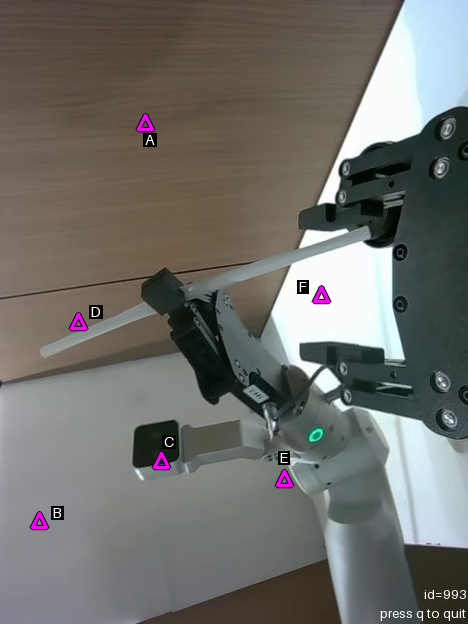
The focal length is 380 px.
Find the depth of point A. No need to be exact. Roughly 426 mm.
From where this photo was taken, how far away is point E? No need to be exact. Roughly 898 mm.
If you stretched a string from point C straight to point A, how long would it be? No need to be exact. Roughly 354 mm.
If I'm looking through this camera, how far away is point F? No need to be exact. Roughly 656 mm.
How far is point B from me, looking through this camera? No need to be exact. Roughly 771 mm.
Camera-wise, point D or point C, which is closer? Point C.
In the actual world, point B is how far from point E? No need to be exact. Roughly 530 mm.
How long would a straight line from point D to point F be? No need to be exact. Roughly 456 mm.
